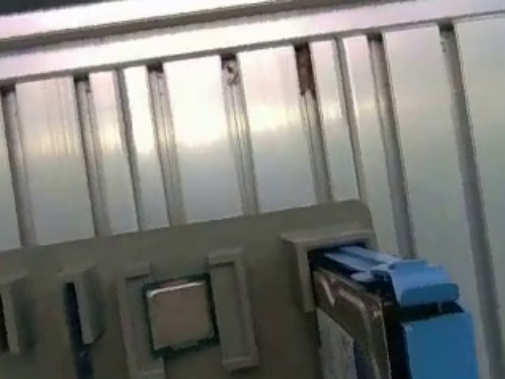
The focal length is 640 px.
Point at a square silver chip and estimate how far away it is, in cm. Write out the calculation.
Location: (180, 314)
Edges: (175, 282), (184, 347)
Span in the image = √((184 - 175)² + (347 - 282)²) = 66 px
Actual span ≈ 3.3 cm
Distance from the camera = focal length × actual span / span in the image = 640 × 3.3 / 66 = 32.0 cm
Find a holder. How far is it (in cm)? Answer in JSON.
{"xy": [39, 349], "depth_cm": 32.5}
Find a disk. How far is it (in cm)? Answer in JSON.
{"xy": [365, 349], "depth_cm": 20.5}
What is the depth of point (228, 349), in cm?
31.9
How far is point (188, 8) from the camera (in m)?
0.339
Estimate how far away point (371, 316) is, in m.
0.190
